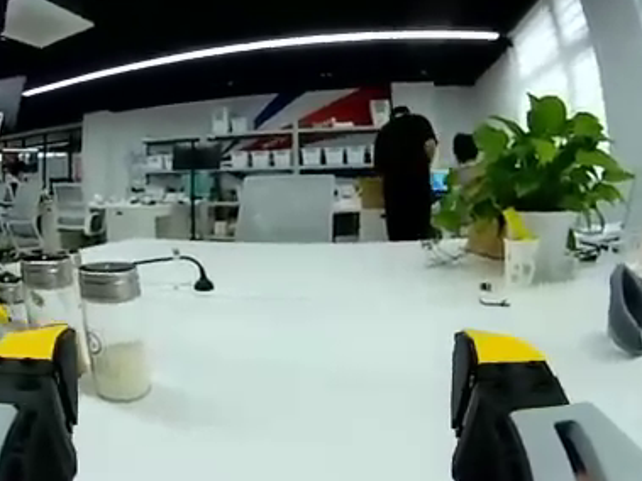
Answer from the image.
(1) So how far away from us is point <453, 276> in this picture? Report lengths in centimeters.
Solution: In this image, the depth of point <453, 276> is roughly 72.3 centimeters.
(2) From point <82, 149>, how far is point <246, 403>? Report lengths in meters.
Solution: In the real scene, point <82, 149> and point <246, 403> are separated by 5.788 meters, point to point.
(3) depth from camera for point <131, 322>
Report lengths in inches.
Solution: From where the picture was taken, point <131, 322> is about 10.6 inches away.
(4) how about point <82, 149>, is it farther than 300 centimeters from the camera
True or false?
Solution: True.
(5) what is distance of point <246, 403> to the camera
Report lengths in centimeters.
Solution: Measured from the camera, point <246, 403> is 29.3 centimeters away.
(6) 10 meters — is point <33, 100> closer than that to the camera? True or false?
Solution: True.
